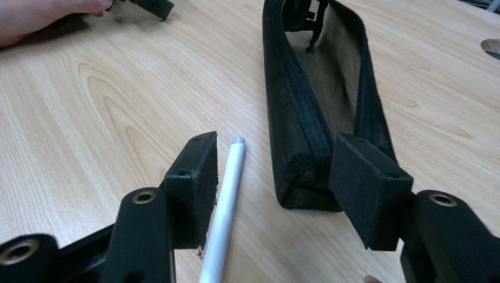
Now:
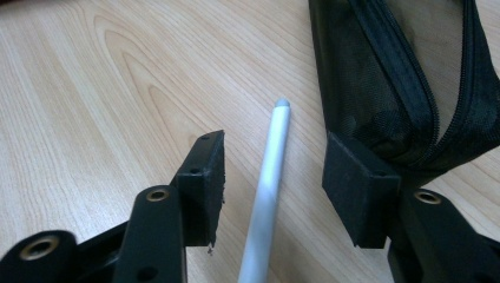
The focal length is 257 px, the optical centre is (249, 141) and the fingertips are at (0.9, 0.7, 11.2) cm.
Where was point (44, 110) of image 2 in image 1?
[32, 151]
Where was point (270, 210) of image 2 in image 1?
[226, 229]
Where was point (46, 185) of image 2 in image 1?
[34, 219]
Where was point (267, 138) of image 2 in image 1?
[225, 169]
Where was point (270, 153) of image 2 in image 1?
[227, 183]
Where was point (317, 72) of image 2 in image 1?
[268, 112]
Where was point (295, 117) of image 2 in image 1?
[250, 150]
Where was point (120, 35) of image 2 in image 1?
[102, 81]
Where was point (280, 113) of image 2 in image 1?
[236, 149]
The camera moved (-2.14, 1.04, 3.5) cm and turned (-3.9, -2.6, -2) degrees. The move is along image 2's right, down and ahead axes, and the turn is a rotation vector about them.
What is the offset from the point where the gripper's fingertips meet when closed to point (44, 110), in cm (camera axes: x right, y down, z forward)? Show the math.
In image 1: (32, 151)
Lens distortion: small, but the shift is too small to rely on once the turn is undone
Depth by eye ≈ 18.5 cm
Right of the camera ≈ -14.9 cm
Down from the camera ≈ -2.3 cm
From the fingertips = (right, down, depth) - fingertips = (-14.9, -2.3, 18.5) - (0.9, 0.7, 11.2) = (-15.8, -3.0, 7.3) cm
Would closing now pinch that exact spot? no
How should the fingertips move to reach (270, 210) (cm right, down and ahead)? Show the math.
In image 1: (226, 229)
Lens distortion: small
With the camera's turn undone = (226, 229) rotated by (3.9, 2.6, 2) degrees = (235, 209)
Parallax in x = 235 - 270 = -35 px
Pixels from centre = 235 - 249 = -14 px
Depth = (focal length * move right - pixels from centre * move ahead) / parallax = (257 * (-2.14) - (-14) * 3.5) / (-35) = (-549.98 - (-49)) / (-35) = -500.98 / (-35) = 14.3 cm
Right of the camera = (x - centre x) * depth / focal length = (270 - 249) * 14.3 / 257 = 1.2 cm
Down from the camera = (y - centre y) * depth / focal length = (210 - 141) * 14.3 / 257 = 3.8 cm
From the fingertips = (right, down, depth) - fingertips = (1.2, 3.8, 14.3) - (0.9, 0.7, 11.2) = (0.3, 3.1, 3.1) cm
Would closing now pinch that exact spot? no
